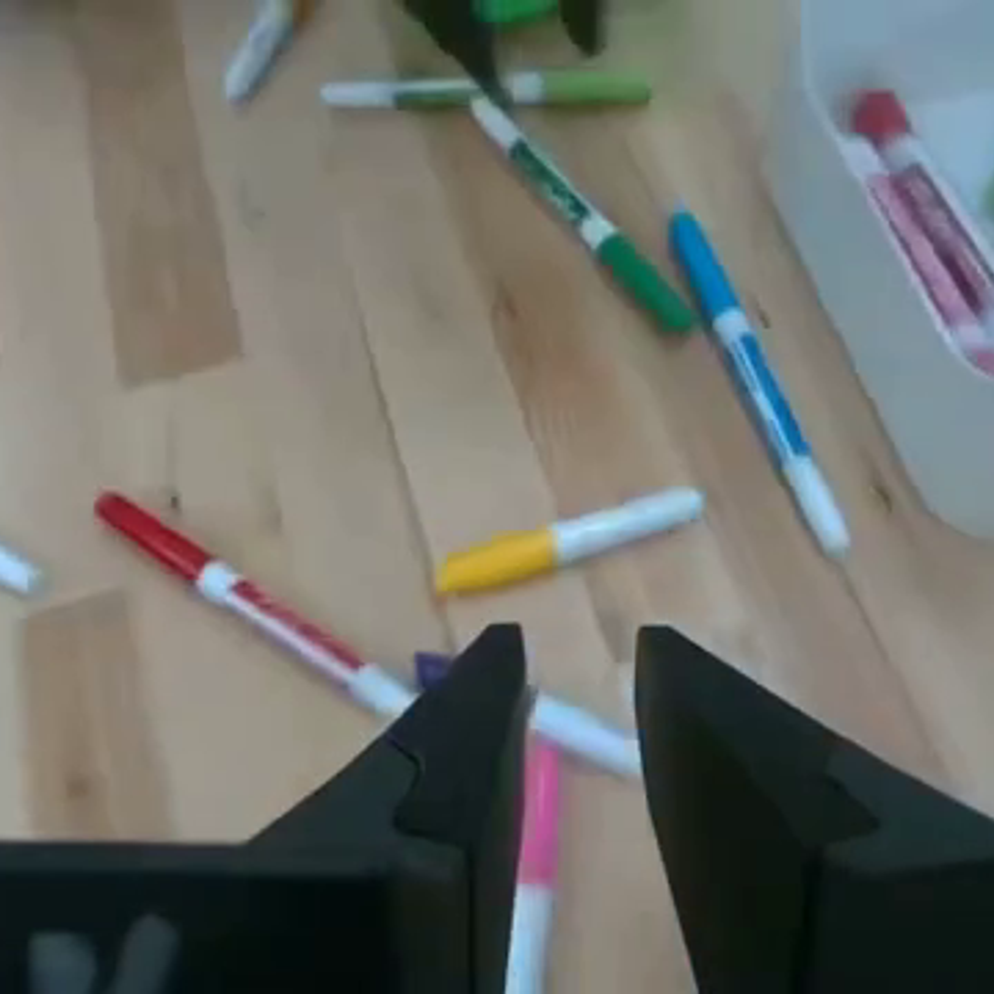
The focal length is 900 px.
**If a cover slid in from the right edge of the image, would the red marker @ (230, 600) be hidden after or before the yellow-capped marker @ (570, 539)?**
after

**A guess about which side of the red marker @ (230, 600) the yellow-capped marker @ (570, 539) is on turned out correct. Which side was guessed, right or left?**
right

